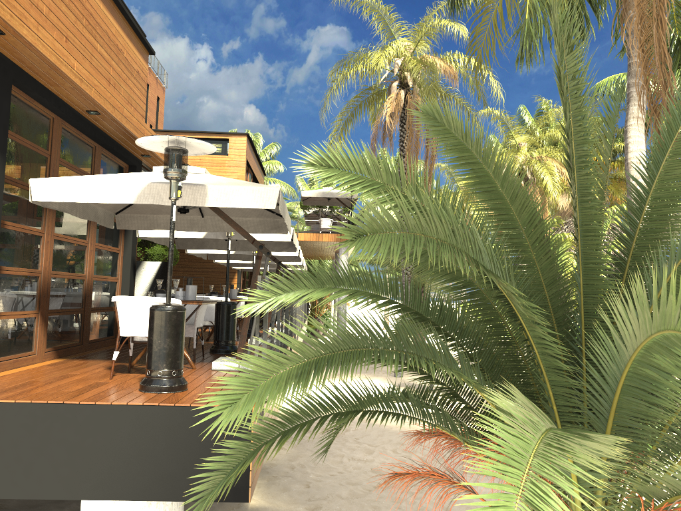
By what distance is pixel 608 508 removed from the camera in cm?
381

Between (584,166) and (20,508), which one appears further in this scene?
(20,508)

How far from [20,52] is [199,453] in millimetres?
3939

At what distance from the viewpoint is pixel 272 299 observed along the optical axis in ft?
15.4

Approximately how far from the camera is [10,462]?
4.35 m

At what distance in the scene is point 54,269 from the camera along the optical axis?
6970 millimetres

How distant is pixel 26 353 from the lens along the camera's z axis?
20.8 ft

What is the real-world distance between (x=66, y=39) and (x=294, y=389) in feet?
18.3

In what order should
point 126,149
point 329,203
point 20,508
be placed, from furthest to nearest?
point 329,203 > point 126,149 > point 20,508

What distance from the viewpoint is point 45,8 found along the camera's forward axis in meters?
6.21

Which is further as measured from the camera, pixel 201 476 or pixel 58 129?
pixel 58 129

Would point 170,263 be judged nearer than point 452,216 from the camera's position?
No

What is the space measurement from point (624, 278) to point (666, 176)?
2.35 ft

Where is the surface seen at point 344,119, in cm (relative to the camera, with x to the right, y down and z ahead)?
(16, -472, 2233)

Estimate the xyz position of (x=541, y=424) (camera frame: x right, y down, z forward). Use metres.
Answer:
(0.95, 0.86, 2.81)

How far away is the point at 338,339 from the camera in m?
3.42

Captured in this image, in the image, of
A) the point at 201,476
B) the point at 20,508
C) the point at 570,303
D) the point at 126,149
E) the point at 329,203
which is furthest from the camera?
the point at 329,203

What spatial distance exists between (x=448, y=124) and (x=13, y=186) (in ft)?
14.3

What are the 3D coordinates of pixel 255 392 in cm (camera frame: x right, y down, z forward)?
(-45, 78, 311)

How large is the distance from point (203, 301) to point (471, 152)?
327 centimetres

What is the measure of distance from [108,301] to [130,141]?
240 cm

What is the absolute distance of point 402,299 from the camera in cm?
453

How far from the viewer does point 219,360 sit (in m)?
6.61
